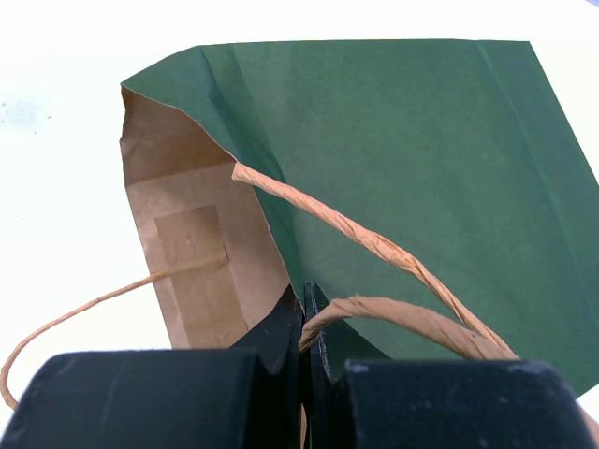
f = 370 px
Which one's further back, the point at (368, 18) or the point at (454, 152)?
the point at (368, 18)

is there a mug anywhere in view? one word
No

I'd like the distance from the camera to the point at (387, 21).
36.7 centimetres

Tell me the distance between the spot at (420, 151) and the point at (12, 249).
34.5 centimetres

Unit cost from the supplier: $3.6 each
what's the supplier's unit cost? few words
$3.6 each

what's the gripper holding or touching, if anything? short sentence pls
It's at the rim of a green paper bag, by its twisted brown handle.

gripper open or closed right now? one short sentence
The gripper is closed.

